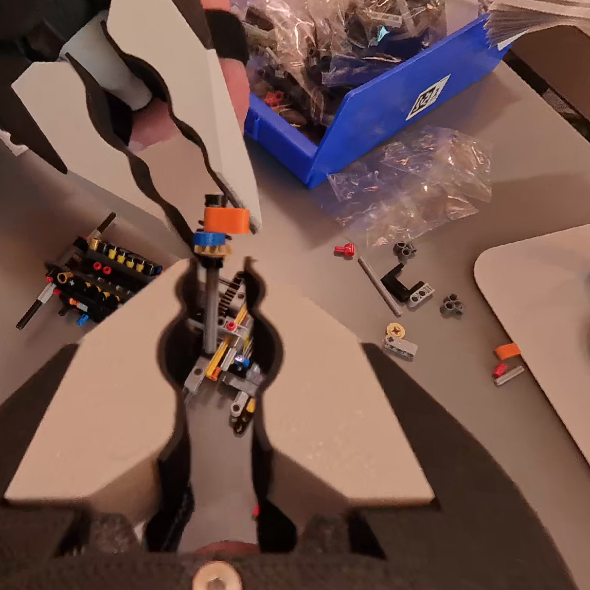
The distance from the camera to point <6, 263> is 29.5cm.
The depth offset of point <527, 359> relative to point <243, 514> is 7.8cm.
As far as I can tell, point <27, 298> is 28.5cm from the camera.
A straight line from point <6, 263> to point <526, 186> would be 44.7cm long.
The distance between the lens and point <526, 186> is 41.0cm.
In camera coordinates, point <354, 220> has a depth of 36.0cm.
